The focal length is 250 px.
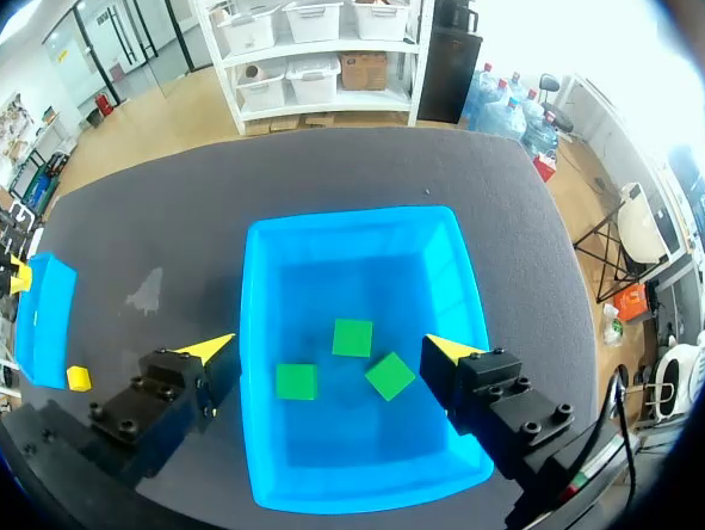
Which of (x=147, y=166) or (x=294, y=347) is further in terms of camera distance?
(x=147, y=166)

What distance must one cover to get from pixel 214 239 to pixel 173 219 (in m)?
0.09

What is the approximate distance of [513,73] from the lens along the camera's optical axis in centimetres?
105.6

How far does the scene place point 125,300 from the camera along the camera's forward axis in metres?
0.23

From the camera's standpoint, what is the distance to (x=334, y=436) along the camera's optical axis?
0.19 metres

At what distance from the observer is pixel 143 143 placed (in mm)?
1463

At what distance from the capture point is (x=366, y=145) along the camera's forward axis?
325mm

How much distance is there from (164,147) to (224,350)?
7.094 feet

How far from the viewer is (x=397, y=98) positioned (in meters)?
1.27

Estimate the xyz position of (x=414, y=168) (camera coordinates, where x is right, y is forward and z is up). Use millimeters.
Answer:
(82, 307, 125)

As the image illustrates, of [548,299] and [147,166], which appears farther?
[147,166]

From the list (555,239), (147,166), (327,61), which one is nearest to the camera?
(555,239)

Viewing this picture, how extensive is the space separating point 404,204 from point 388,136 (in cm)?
12.7

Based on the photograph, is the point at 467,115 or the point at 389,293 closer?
the point at 389,293

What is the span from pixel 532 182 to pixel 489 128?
109.8 cm

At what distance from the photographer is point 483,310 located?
234 mm

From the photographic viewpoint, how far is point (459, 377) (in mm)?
77

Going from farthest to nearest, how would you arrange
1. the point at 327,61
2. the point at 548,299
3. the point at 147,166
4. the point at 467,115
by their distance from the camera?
the point at 467,115, the point at 327,61, the point at 147,166, the point at 548,299

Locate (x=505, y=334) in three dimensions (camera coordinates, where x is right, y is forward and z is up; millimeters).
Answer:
(161, 223, -75)

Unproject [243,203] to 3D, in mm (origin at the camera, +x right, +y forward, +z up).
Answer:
(-135, 288, 76)

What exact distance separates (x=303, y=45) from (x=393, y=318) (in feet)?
4.32

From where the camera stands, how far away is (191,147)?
54.73 inches

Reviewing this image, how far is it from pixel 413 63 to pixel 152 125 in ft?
7.72
